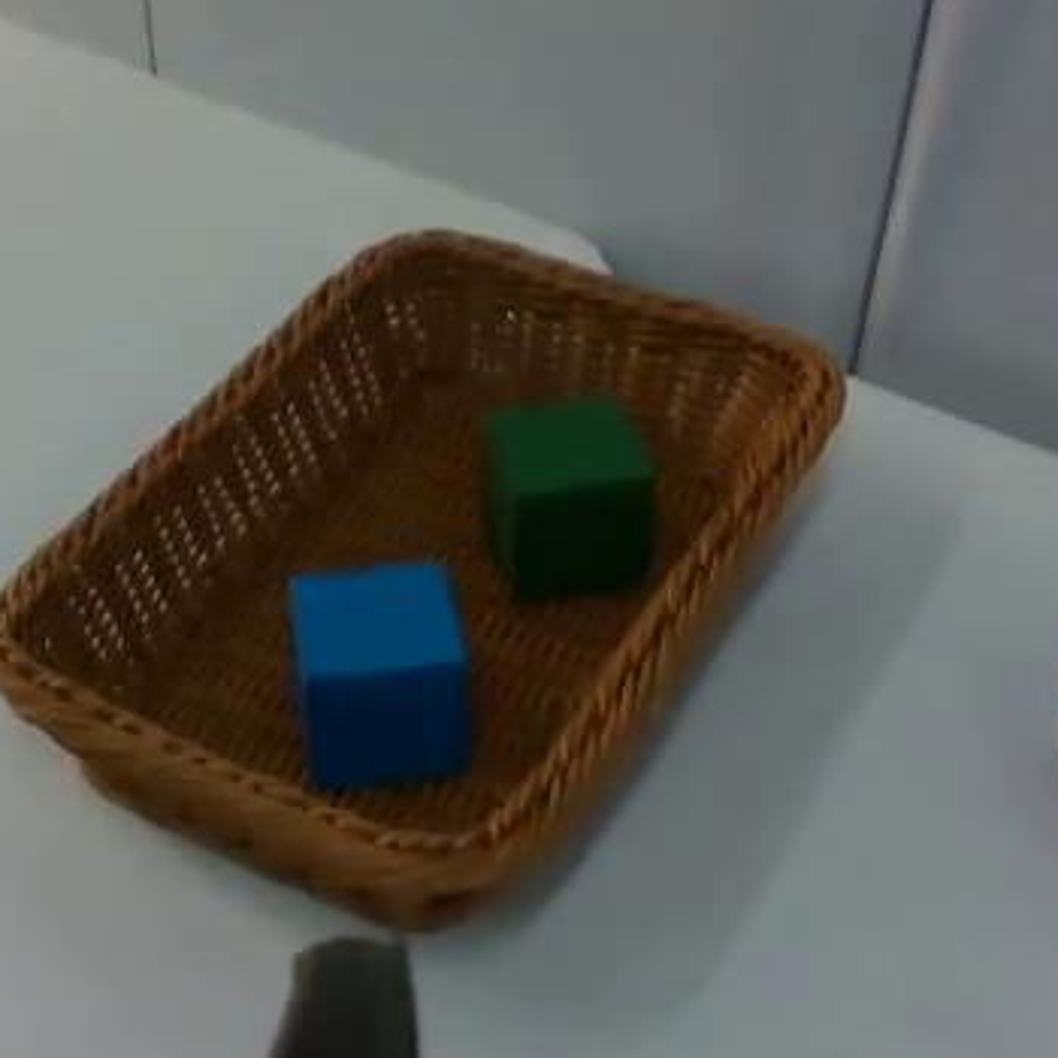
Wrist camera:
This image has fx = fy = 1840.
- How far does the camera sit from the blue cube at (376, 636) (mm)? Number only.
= 567
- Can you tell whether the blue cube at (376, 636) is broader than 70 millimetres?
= No.
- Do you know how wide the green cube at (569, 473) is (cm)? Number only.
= 5.9
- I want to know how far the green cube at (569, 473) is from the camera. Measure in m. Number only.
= 0.624
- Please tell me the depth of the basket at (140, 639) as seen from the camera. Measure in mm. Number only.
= 631
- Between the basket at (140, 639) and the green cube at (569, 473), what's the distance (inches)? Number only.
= 6.2
